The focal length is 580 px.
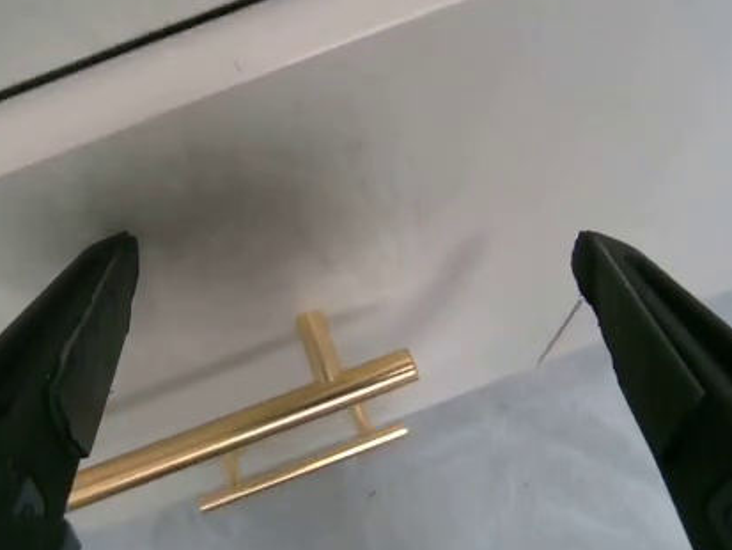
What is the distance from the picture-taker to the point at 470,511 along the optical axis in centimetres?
59.6

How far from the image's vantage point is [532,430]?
0.614 metres

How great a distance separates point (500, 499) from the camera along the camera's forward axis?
596 millimetres

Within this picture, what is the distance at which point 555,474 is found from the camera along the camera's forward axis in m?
0.600

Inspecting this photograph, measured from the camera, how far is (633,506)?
0.584m

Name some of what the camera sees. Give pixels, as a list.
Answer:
- gold handle (266, 423)
